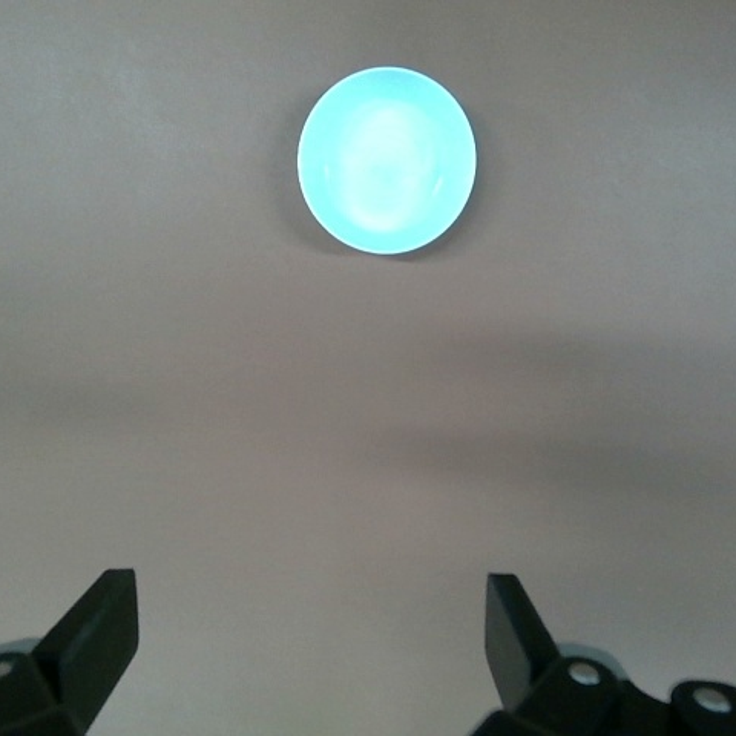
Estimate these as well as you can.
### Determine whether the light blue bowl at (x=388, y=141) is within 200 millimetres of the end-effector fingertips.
No

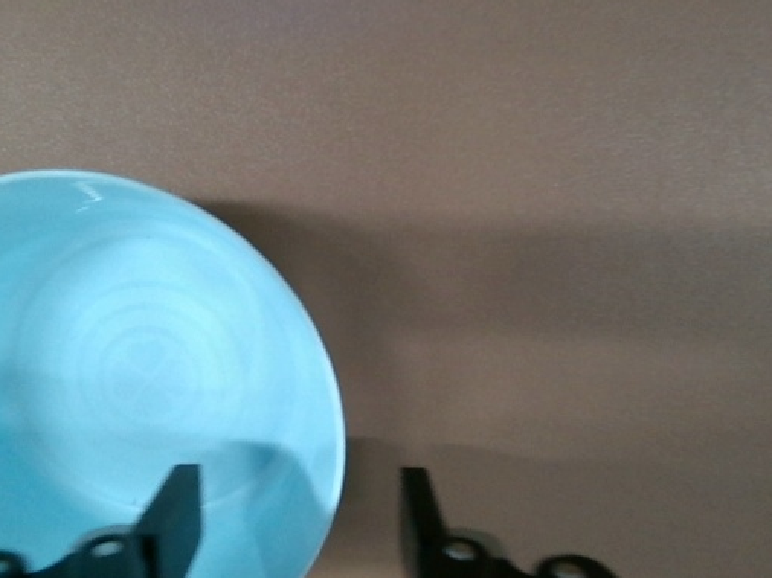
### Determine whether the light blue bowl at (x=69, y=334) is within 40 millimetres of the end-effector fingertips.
No

